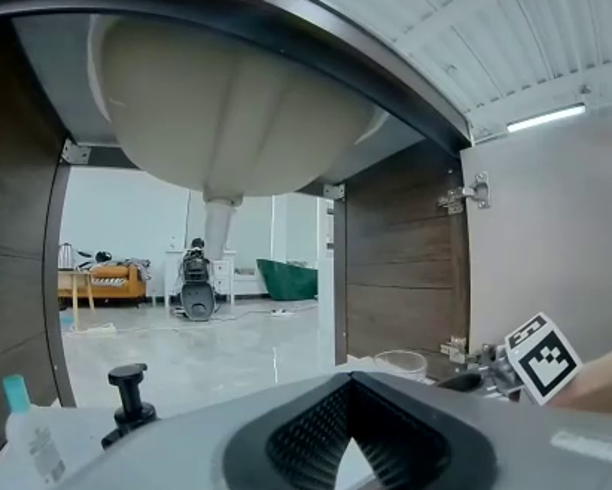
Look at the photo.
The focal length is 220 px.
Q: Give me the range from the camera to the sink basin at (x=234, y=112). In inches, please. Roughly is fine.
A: The sink basin at (x=234, y=112) sits about 10 in away.
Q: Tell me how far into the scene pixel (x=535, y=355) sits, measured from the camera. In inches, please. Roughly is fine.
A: 5 in or so.
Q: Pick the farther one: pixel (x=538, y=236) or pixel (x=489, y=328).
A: Pixel (x=489, y=328) sits farther back.
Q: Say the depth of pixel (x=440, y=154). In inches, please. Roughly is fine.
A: Depth: 16 in.
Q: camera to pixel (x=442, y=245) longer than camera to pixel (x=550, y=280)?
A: Yes
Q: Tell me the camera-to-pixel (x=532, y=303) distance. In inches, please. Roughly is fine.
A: Pixel (x=532, y=303) sits about 9 in away.
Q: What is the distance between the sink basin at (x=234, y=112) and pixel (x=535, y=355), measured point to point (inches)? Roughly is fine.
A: Roughly 17 in.
